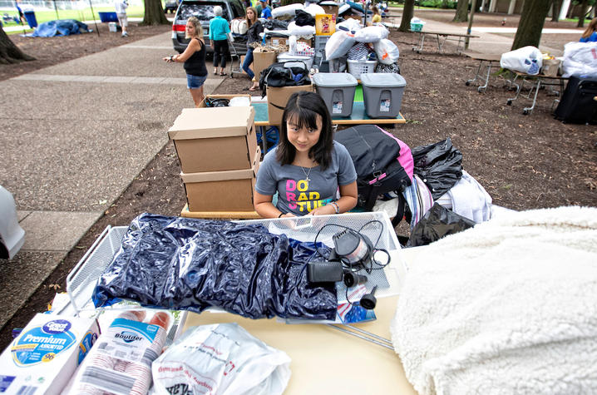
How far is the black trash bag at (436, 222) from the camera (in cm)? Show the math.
Endpoints: (406, 246), (472, 220)
Real span: about 41.6 cm
Span in pixels = sqrt((472 - 406)^2 + (246 - 220)^2) = 71 px
Focal length: about 330 px
Distance from the camera = focal length * real span / span in pixels = 330 * 41.6 / 71 = 193.4 cm
